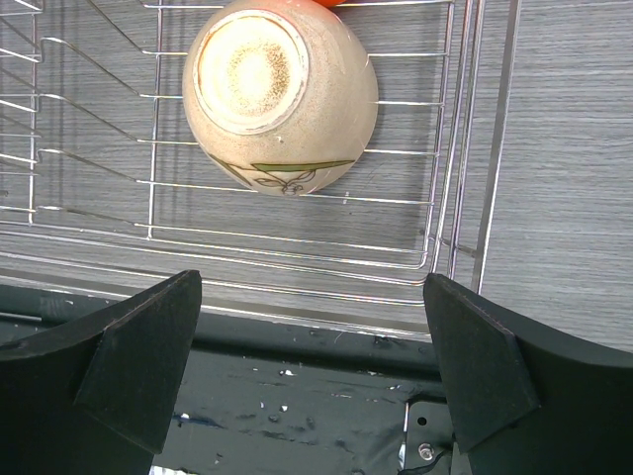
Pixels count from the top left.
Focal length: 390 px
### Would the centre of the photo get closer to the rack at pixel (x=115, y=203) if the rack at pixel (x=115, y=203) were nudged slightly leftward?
no

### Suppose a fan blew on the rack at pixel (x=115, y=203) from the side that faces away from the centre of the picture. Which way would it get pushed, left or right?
right

